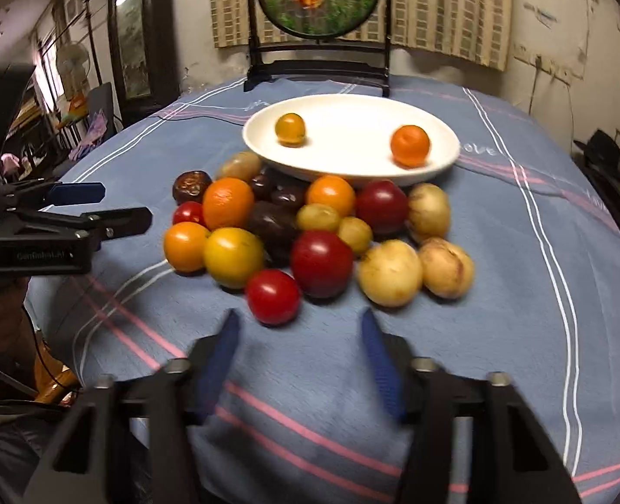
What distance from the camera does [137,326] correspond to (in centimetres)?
13.6

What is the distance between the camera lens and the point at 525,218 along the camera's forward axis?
21.2 centimetres

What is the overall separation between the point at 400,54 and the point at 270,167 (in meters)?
1.15

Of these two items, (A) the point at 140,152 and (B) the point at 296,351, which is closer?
(B) the point at 296,351

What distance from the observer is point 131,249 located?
0.20 m

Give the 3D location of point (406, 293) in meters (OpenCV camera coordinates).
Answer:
(0.054, 0.023, 0.141)

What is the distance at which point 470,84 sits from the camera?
2.871 feet

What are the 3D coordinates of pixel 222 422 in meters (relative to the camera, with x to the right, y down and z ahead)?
(-0.041, 0.082, 0.104)

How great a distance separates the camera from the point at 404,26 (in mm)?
782

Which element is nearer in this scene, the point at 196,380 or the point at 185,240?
the point at 196,380

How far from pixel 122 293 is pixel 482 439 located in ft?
0.70

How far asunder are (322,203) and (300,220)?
0.03 m

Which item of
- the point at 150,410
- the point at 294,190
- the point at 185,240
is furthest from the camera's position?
the point at 294,190

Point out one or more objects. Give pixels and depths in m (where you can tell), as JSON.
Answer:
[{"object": "yellow-orange fruit", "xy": [290, 129], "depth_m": 0.283}, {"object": "small orange", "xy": [410, 145], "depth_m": 0.239}, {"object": "dark wooden stand", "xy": [319, 50]}, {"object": "white oval plate", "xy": [349, 171]}]

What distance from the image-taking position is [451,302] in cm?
15.7

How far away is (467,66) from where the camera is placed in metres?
0.82

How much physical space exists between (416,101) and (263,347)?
0.54m

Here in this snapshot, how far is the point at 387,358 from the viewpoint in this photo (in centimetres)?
8.6
